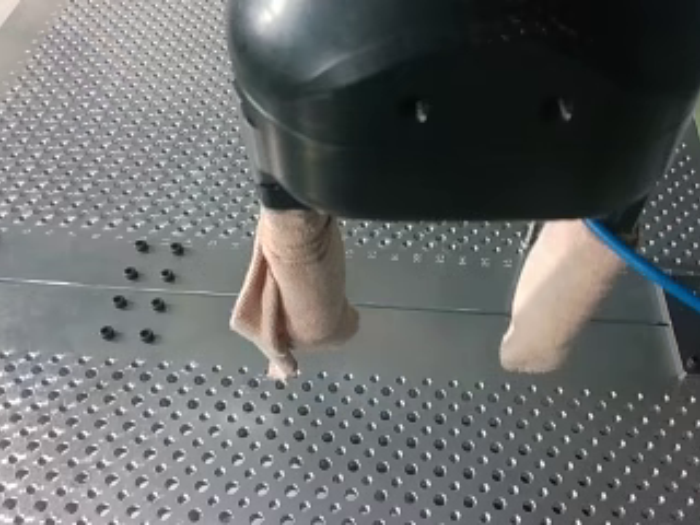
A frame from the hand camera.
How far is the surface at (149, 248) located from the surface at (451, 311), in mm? Approx. 264 mm.
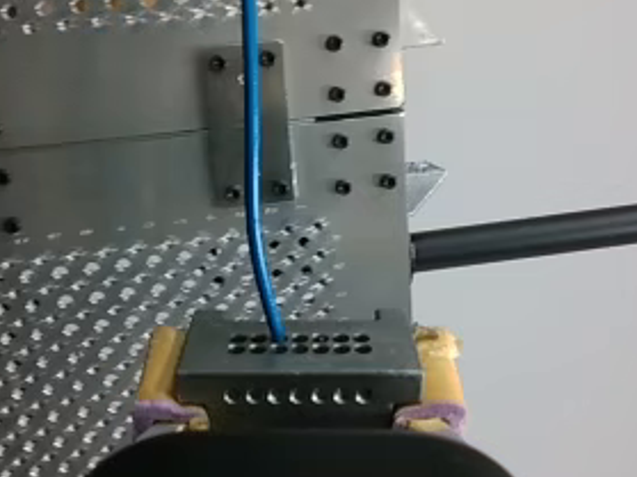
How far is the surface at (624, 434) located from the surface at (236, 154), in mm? Approx. 411 mm.
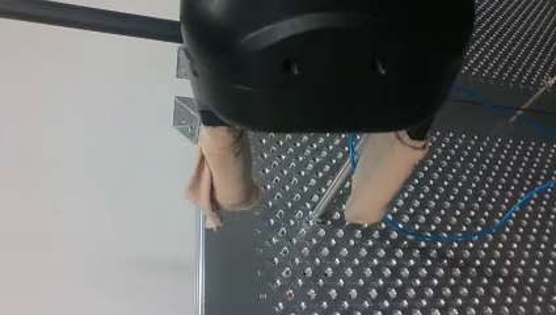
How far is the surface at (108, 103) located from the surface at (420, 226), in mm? Approx. 363 mm.
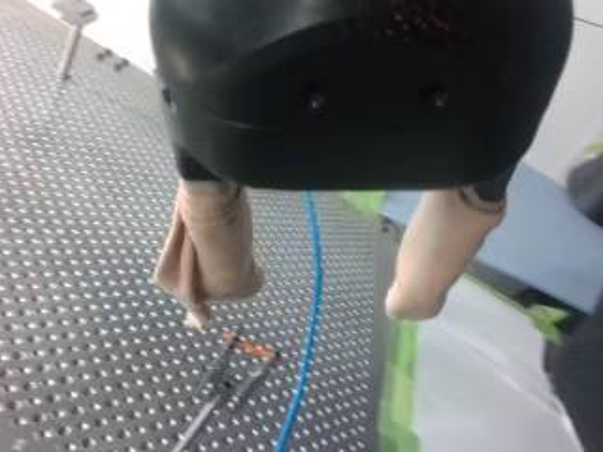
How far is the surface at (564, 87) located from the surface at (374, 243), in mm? Approx. 835 mm.
